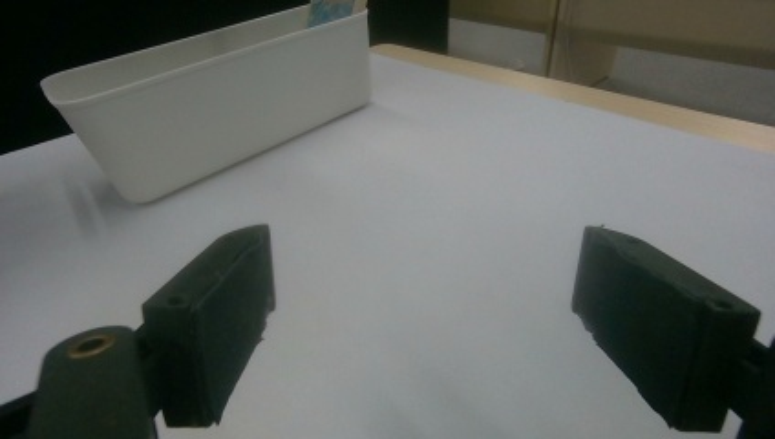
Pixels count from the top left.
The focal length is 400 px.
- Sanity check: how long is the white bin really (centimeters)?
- About 25.8 cm.
